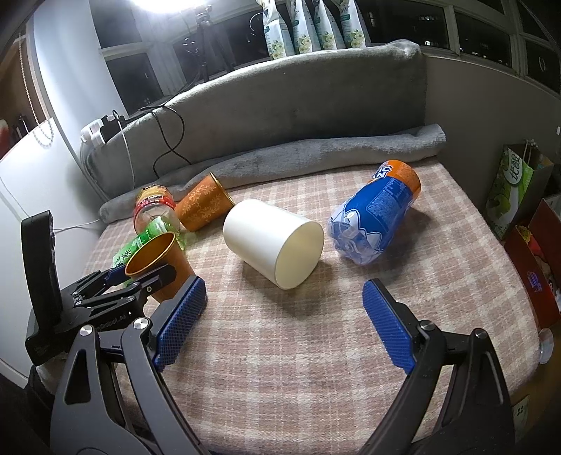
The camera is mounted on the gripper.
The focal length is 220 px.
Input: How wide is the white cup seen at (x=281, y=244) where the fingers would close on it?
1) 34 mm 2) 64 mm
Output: 2
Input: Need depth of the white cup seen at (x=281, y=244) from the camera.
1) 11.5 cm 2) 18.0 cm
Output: 2
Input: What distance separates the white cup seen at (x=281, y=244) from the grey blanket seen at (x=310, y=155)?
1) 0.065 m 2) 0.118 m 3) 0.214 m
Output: 3
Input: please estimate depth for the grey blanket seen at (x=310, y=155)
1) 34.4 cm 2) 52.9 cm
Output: 1
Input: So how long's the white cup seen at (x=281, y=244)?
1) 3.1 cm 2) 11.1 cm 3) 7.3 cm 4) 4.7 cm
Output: 2
